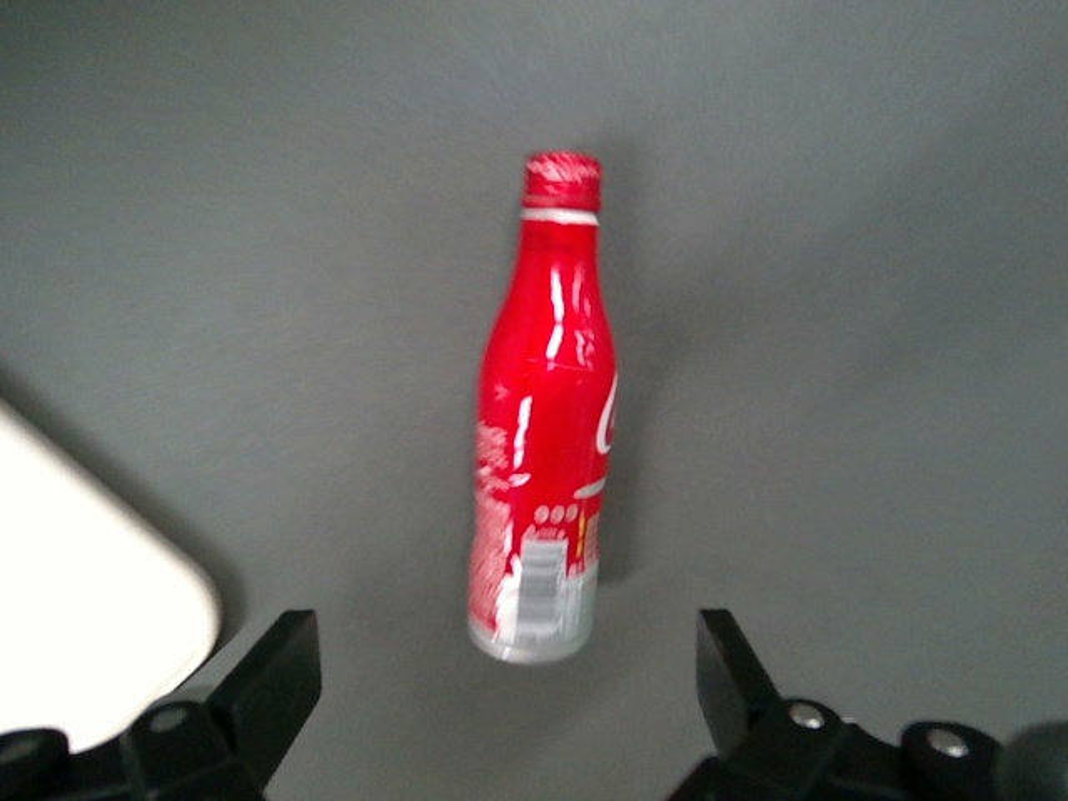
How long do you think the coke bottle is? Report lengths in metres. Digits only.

0.168

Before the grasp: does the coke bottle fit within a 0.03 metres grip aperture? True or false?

False

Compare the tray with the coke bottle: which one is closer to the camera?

coke bottle

